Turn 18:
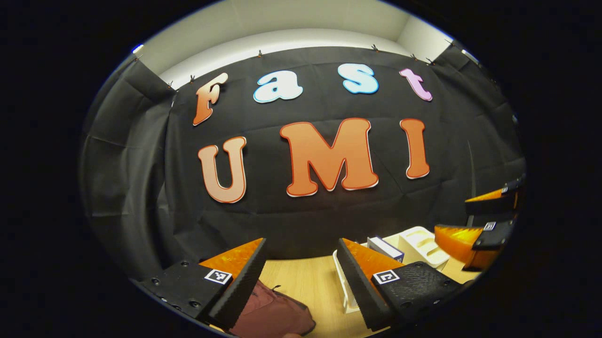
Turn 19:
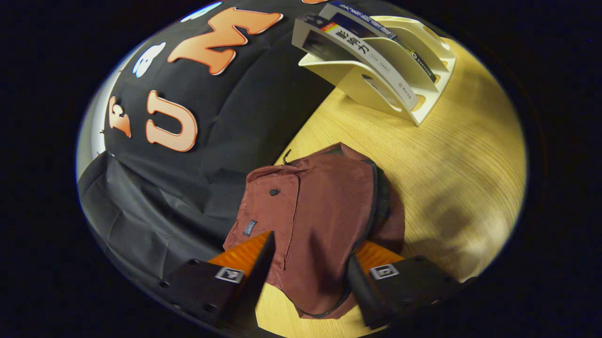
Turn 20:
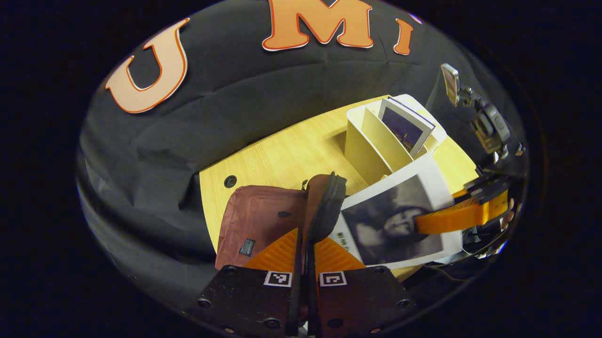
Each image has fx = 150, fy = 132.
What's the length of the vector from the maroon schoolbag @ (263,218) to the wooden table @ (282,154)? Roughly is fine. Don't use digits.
Twenty-eight centimetres
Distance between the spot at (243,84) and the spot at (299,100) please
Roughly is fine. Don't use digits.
Twenty-two centimetres
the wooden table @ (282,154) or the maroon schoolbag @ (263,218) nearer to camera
The maroon schoolbag
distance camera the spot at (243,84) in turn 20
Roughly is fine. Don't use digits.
Thirty-two centimetres
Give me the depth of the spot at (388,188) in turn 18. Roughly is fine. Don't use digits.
Fifty-eight centimetres
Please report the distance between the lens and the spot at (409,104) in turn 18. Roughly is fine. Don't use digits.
Fifty-six centimetres
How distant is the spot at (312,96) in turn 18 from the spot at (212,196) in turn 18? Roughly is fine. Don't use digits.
Seventy-two centimetres
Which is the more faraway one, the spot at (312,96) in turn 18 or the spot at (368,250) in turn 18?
The spot at (312,96) in turn 18
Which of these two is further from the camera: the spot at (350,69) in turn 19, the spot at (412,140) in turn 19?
The spot at (412,140) in turn 19
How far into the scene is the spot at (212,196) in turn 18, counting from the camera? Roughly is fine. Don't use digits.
Sixty-five centimetres
